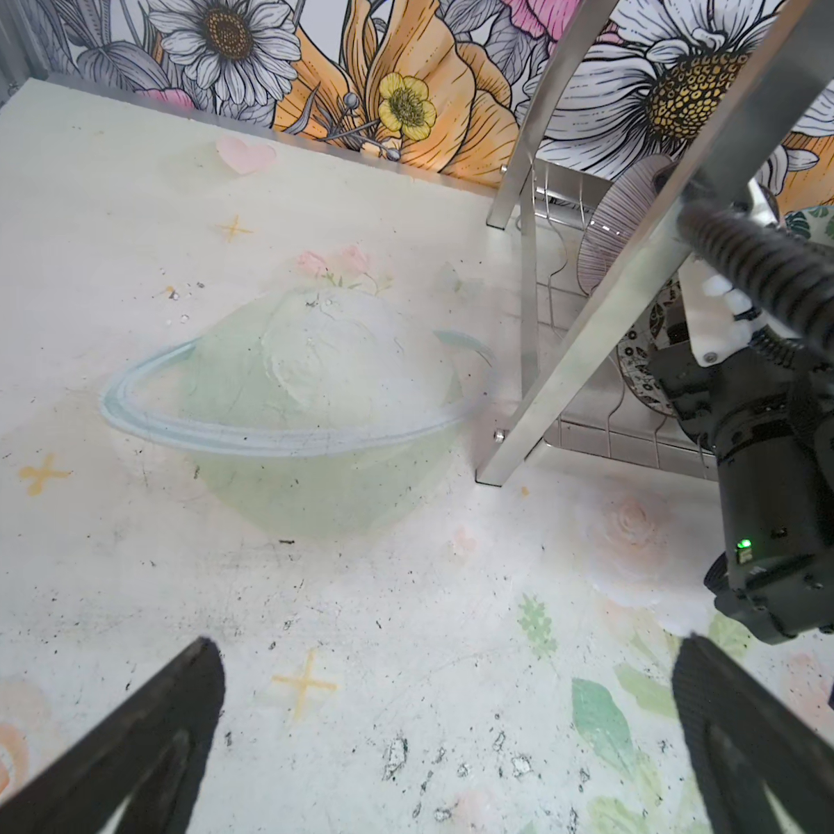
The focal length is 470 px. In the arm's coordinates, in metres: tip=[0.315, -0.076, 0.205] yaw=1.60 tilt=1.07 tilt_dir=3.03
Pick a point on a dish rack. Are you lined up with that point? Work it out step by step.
Dish rack: at (573, 374)
Spot straight below the gripper: (358, 711)
Error right in the image ≈ 0.081 m
Error up in the image ≈ 0.128 m
Image right, in the arm's axes = (cos(yaw), sin(yaw)) = (cos(1.60), sin(1.60)) = (-0.029, 1.000)
Image up, in the arm's axes = (-sin(yaw), cos(yaw)) = (-1.000, -0.029)
Move = error right * image right + error up * image up = 0.081 * (-0.029, 1.000) + 0.128 * (-1.000, -0.029) = (-0.130, 0.077) m
Goal = tip + move = (0.315, -0.076) + (-0.130, 0.077) = (0.185, 0.001) m
Length of the move = sqrt((-0.130)^2 + 0.077^2) = 0.151 m
Lined up (within 0.02 m)? 0.151 >= 0.02, so no
